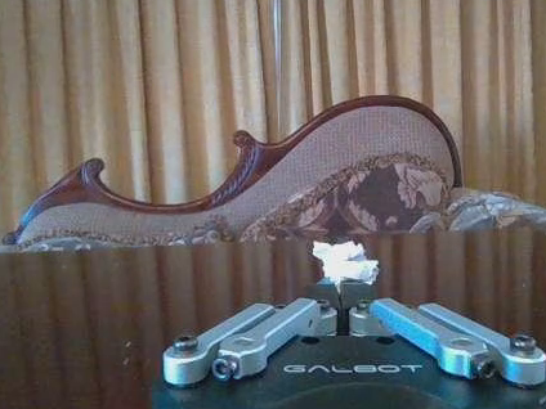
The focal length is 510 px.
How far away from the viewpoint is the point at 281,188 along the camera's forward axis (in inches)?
72.22

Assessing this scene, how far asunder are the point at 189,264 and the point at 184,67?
191.2 centimetres

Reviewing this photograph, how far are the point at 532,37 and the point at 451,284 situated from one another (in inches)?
89.60

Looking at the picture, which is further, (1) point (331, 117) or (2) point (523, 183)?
(2) point (523, 183)

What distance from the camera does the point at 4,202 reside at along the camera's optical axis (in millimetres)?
2506

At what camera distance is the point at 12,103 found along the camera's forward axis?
2.413m

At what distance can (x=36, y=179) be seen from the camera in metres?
2.472

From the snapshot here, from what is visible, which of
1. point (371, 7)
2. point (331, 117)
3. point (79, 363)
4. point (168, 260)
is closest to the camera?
point (79, 363)

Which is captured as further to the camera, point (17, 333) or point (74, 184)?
point (74, 184)

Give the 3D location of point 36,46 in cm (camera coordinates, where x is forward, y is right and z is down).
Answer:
(237.7, -109.4, -73.6)

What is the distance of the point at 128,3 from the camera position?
2325 millimetres

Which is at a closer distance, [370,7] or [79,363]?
[79,363]

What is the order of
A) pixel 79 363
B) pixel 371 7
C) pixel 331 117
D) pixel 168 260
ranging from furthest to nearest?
pixel 371 7 → pixel 331 117 → pixel 168 260 → pixel 79 363

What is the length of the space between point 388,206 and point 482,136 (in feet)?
3.617

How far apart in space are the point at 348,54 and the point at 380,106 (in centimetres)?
63.0

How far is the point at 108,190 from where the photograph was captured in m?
1.932

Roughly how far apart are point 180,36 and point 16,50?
0.763m

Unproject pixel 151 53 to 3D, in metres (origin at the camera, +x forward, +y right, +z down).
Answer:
(2.358, -0.564, -0.708)

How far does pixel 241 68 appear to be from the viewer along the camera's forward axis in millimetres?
2341

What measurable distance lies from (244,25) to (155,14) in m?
0.413

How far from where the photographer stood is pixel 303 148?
6.117ft

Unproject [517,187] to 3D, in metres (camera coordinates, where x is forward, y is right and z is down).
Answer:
(2.381, 1.196, -0.084)

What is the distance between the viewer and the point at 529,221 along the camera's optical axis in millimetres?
1167
